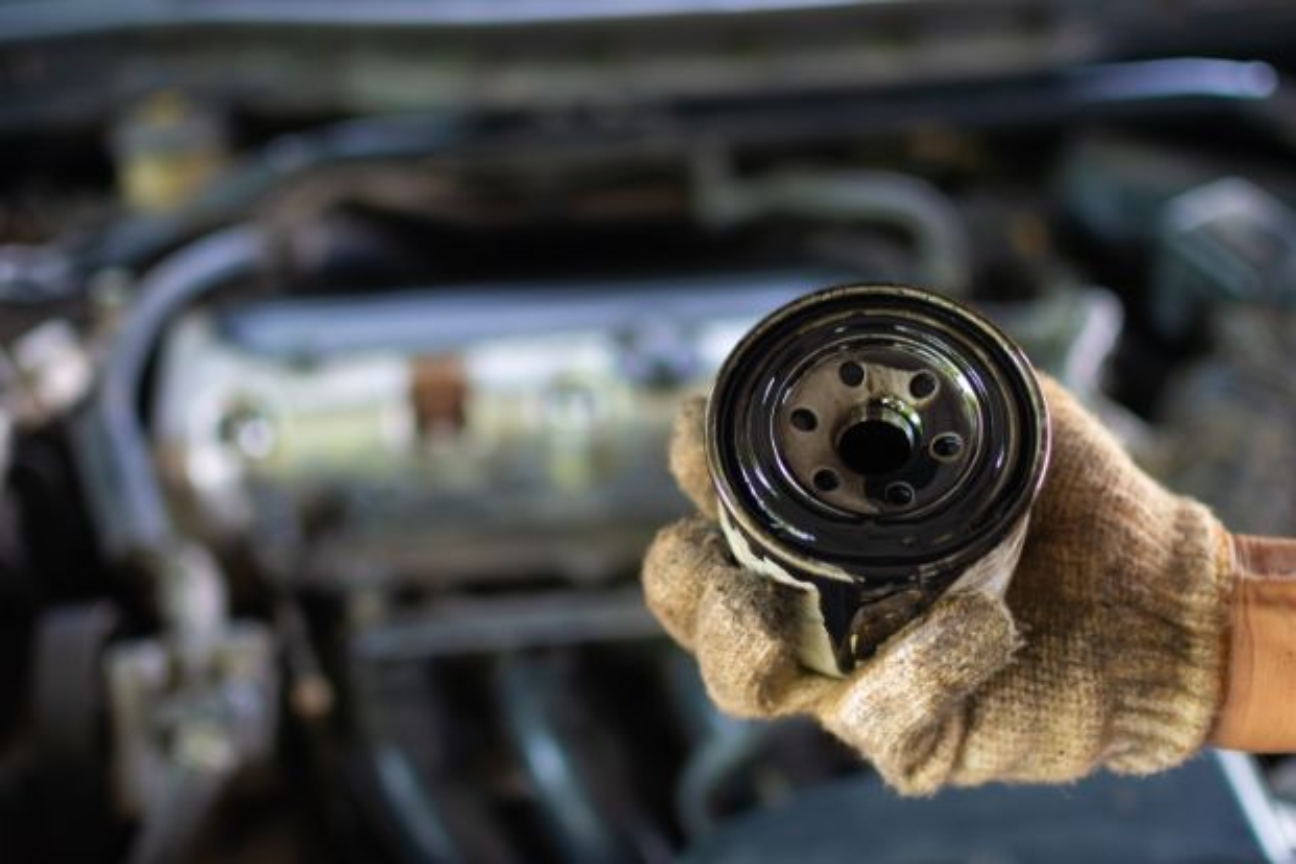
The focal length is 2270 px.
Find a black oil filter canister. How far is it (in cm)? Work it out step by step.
Pixel: (873, 458)
Opposite edges: (835, 670), (906, 286)
Size in pixels = √((906 − 835)² + (670 − 286)²) = 391 px
Actual size ≈ 8.1 cm
Depth = focal length × actual size ÷ size in pixels = 2270 × 8.1 ÷ 391 = 47.0 cm
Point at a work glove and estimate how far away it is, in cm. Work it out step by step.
Pixel: (986, 652)
Opposite edges: (668, 631), (1224, 631)
Size in pixels = 1224 − 668 = 556 px
Actual size ≈ 12.4 cm
Depth = focal length × actual size ÷ size in pixels = 2270 × 12.4 ÷ 556 = 50.6 cm
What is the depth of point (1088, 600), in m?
0.51
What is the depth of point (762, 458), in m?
0.47
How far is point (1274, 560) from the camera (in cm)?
51.5
